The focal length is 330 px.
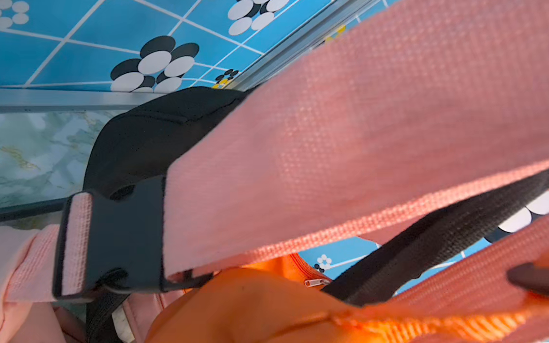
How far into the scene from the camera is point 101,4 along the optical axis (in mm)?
341

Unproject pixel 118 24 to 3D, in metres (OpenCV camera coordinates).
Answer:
(-0.188, -0.164, 0.382)

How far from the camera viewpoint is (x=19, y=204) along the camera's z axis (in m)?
0.316

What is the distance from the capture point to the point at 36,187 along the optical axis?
1.105 feet

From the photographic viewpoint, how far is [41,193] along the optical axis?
0.338 m

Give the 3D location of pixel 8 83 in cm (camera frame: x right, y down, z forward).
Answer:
(-32.0, -9.9, 36.3)

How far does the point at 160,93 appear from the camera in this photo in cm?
59.3

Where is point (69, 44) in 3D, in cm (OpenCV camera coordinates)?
(-24.2, -14.0, 36.6)

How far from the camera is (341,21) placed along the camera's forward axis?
630 mm

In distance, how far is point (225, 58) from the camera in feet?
1.992

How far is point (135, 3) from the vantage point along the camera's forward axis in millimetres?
365

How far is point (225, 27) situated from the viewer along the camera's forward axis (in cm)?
51.5

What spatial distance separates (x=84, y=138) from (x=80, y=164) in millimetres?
38
